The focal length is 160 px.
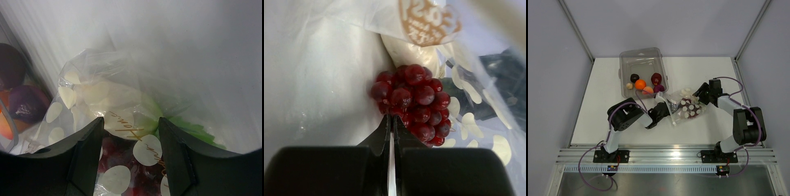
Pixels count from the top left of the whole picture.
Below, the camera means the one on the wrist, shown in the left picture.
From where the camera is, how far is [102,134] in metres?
0.142

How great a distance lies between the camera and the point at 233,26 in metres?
0.124

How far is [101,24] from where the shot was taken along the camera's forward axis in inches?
7.64

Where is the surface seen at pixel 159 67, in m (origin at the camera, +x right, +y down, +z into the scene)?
(0.029, -0.034, 0.170)

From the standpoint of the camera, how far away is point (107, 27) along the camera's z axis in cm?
19.0

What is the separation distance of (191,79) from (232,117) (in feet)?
0.164

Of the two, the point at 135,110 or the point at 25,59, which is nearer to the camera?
the point at 135,110

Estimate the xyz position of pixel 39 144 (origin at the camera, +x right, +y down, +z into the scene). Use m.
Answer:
(-0.108, 0.052, 0.184)

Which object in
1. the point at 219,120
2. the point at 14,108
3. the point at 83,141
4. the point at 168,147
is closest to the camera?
the point at 83,141

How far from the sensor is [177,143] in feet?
0.295

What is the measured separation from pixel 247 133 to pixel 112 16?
182 mm

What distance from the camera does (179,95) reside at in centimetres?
16.7

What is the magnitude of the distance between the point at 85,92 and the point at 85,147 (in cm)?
7.3

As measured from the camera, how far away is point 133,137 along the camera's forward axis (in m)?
0.138

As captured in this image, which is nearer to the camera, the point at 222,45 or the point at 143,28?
the point at 222,45

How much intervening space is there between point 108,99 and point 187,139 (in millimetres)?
80

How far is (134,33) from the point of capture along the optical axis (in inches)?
6.83
